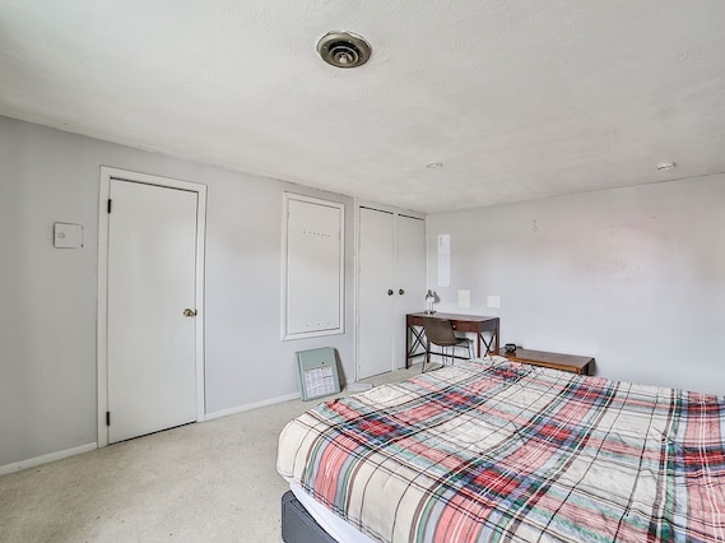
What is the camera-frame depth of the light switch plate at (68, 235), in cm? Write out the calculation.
Edges: (53, 235), (83, 235)
Real span across the view ≈ 20.4 cm
Span in pixels = 83 - 53 = 30 px
Focal length ≈ 360 px
Depth = focal length * real span / span in pixels = 360 * 20.4 / 30 = 244.8 cm
